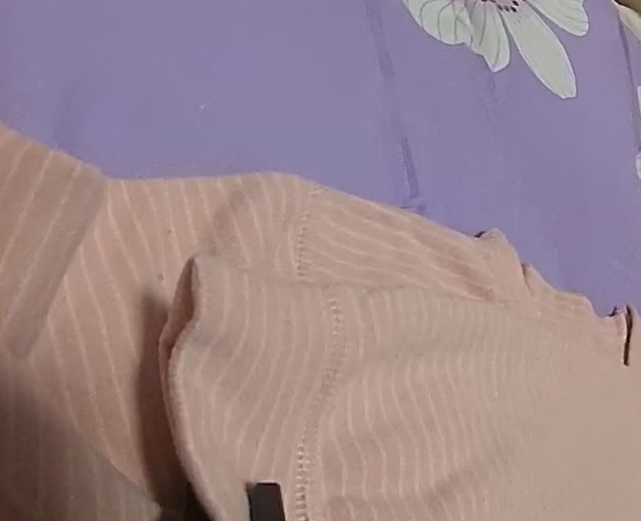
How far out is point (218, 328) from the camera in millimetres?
130

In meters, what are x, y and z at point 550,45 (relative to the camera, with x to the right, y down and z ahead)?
(0.181, -0.171, 0.415)

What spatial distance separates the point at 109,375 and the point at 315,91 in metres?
0.15

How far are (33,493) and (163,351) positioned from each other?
4.2 centimetres

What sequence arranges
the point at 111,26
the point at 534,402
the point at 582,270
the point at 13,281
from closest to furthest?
1. the point at 13,281
2. the point at 111,26
3. the point at 534,402
4. the point at 582,270

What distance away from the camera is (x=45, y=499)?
0.09 metres

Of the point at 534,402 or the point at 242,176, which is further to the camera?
the point at 534,402

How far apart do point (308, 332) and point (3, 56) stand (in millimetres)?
117

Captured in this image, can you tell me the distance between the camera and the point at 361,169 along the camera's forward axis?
21.4 centimetres

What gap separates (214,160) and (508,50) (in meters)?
0.28

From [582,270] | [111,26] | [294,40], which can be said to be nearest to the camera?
[111,26]

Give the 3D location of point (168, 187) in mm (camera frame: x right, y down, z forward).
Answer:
(-39, -20, 148)

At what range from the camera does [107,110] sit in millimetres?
157

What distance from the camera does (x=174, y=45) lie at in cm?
19.0

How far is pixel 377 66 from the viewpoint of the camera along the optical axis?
0.27 meters

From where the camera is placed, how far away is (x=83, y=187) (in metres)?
0.11

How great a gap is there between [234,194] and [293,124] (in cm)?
5.8

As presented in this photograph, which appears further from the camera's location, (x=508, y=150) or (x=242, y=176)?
(x=508, y=150)

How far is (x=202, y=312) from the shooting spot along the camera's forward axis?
0.13 meters

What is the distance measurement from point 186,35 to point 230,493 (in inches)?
6.22

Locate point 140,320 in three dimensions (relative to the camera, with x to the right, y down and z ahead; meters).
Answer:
(-0.039, 0.012, 0.122)

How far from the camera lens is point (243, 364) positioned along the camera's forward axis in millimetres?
131

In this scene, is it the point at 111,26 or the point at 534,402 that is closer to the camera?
the point at 111,26
